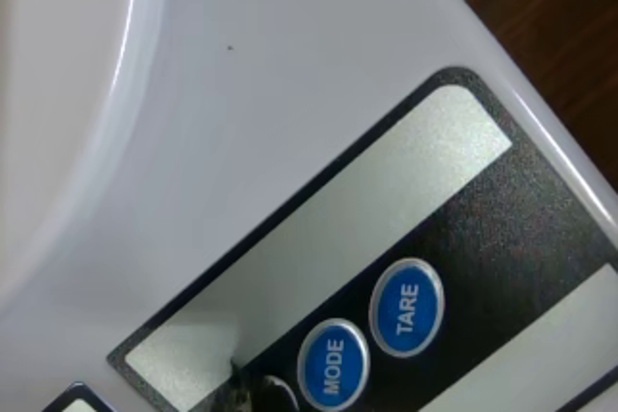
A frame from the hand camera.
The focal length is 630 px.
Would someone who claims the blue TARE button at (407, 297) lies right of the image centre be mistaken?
No
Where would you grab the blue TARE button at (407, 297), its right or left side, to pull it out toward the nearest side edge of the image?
Right
